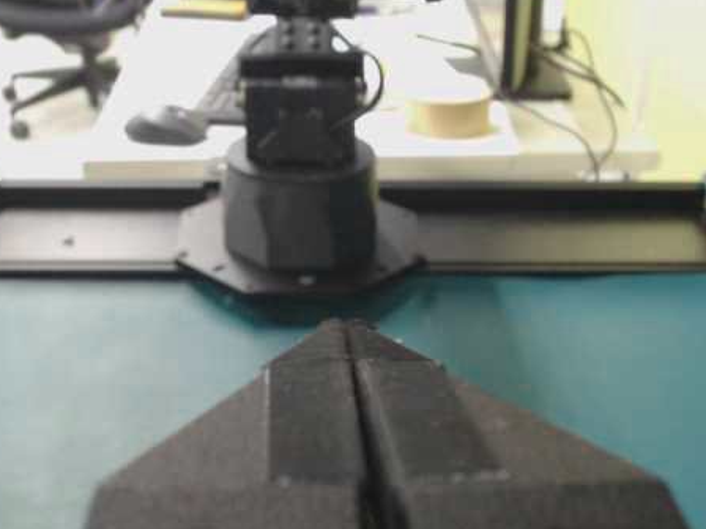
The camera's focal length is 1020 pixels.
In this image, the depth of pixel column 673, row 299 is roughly 71 cm.
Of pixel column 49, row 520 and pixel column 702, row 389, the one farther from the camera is pixel column 702, row 389.
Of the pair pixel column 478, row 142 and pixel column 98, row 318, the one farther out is pixel column 478, row 142.
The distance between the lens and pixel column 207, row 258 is 71 cm.
